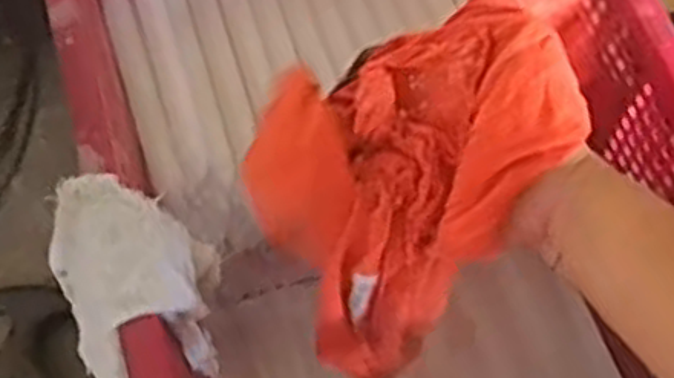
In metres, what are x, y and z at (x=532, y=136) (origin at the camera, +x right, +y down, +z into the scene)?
(0.096, -0.026, 0.481)

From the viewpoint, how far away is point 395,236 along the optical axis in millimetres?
501

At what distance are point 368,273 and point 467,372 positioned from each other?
0.303m

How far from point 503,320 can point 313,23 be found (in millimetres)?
287

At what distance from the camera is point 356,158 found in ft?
1.665

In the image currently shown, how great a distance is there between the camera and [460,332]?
80.4cm

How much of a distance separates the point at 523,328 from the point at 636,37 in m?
0.282

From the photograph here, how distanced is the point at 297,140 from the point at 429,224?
0.277ft

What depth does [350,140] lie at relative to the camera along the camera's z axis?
510mm

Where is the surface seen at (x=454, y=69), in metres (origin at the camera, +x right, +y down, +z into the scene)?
(0.061, -0.062, 0.510)

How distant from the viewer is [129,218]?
1.761 ft

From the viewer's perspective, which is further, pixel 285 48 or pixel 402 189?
pixel 285 48

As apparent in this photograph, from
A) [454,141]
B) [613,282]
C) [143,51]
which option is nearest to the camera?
[613,282]

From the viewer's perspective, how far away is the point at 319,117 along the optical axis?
517mm

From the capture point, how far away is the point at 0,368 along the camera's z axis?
132.5 centimetres

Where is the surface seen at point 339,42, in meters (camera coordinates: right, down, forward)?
(0.002, -0.115, 0.768)

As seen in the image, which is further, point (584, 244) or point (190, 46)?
point (190, 46)

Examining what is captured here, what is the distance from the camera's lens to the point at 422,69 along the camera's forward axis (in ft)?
1.685

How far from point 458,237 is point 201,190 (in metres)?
0.296

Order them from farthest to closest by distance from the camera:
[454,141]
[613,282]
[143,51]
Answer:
[143,51], [454,141], [613,282]

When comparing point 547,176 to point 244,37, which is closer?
point 547,176

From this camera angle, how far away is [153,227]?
54.6cm

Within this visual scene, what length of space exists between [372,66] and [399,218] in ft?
0.277
